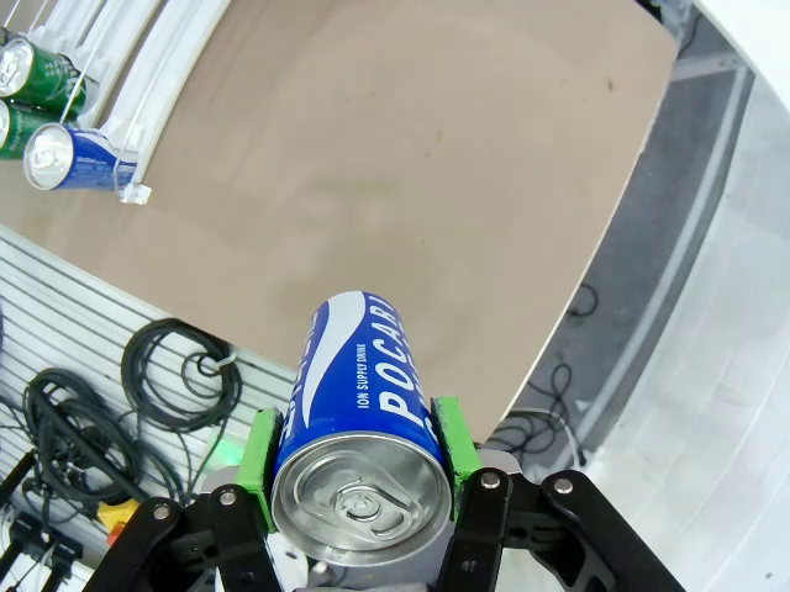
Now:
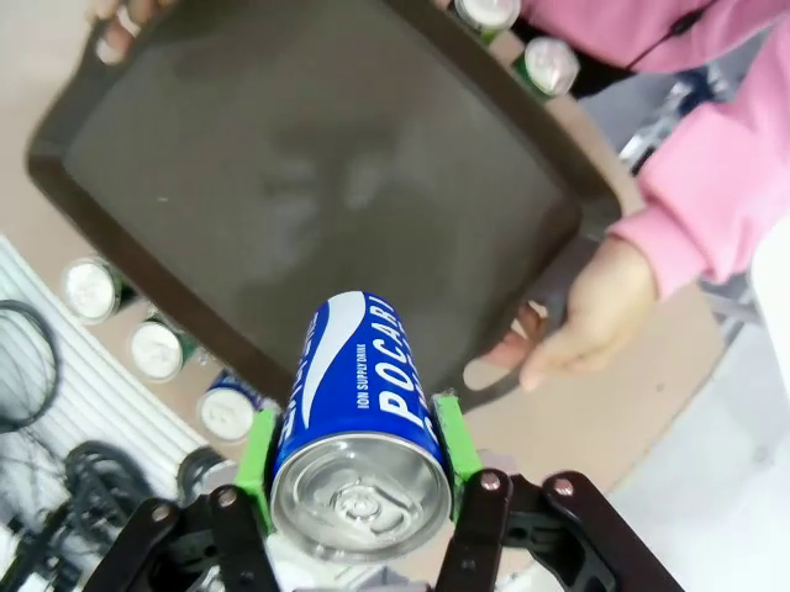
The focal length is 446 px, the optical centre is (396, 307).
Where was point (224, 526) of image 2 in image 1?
on the gripper
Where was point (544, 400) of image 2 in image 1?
[465, 114]
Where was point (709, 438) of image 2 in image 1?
[740, 255]
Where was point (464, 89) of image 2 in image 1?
out of view
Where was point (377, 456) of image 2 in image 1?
moved
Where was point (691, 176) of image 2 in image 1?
out of view
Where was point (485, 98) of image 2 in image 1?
out of view
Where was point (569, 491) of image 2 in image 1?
on the gripper
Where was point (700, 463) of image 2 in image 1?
[740, 282]
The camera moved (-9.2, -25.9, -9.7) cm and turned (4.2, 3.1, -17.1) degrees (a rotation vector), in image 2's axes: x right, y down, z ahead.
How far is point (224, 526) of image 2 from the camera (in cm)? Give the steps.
In image 1: it moves with the camera, so can't triangulate
Depth by eye ≈ 8.4 cm
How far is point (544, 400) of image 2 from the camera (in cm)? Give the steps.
In image 1: (465, 114)
Lens distortion: too large to triangulate
Depth by eye ≈ 54.1 cm
